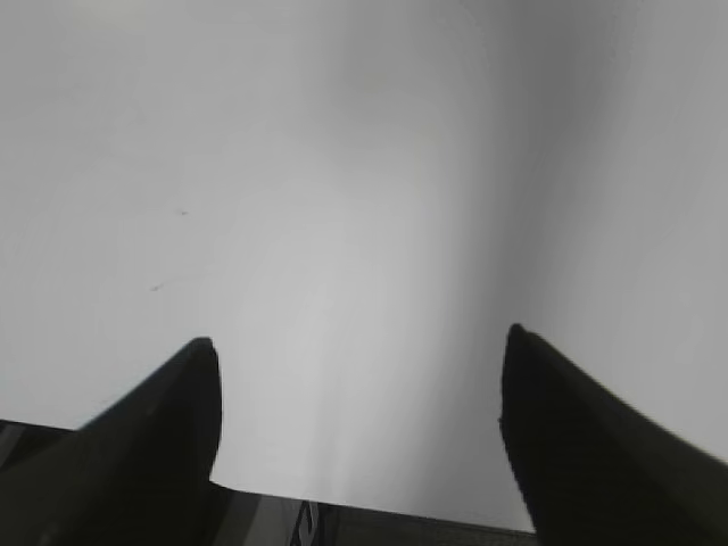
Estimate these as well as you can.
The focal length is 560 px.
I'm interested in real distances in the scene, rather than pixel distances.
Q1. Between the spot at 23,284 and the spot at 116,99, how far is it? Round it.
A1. 12 cm.

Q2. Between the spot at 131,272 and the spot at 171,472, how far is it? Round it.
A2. 24 cm.

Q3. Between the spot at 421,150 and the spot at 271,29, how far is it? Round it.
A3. 10 cm.

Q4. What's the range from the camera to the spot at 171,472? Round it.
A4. 9 cm.

